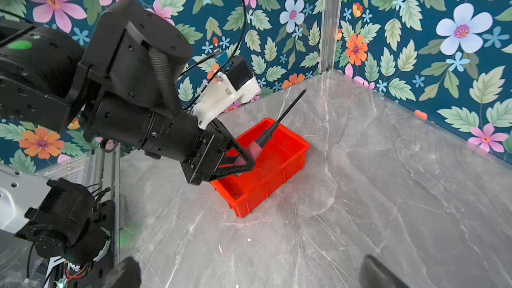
How far would the fingers have to move in a straight line to touch the screwdriver @ (x=255, y=148) (centimeters)?
Answer:
The fingertips are 25.0 cm from the screwdriver @ (x=255, y=148).
